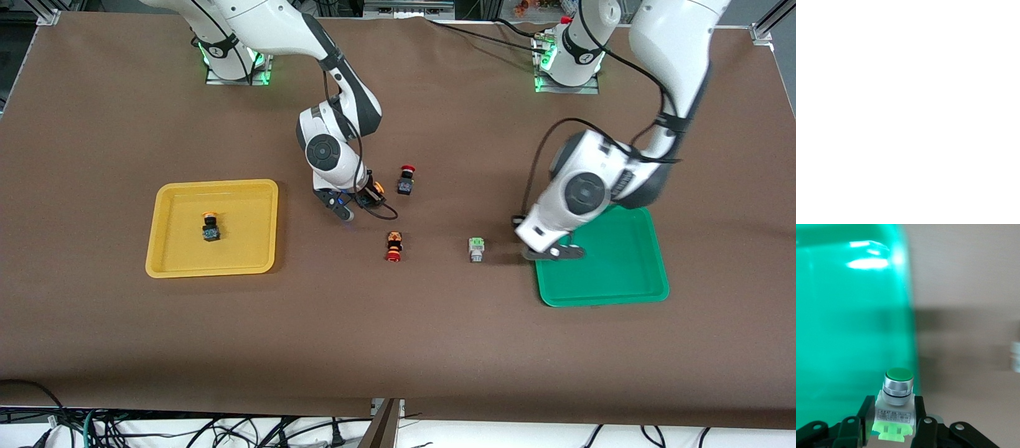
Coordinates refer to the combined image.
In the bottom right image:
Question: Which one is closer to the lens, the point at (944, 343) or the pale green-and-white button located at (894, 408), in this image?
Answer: The pale green-and-white button located at (894, 408)

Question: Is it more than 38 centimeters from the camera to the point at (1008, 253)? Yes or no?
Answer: No

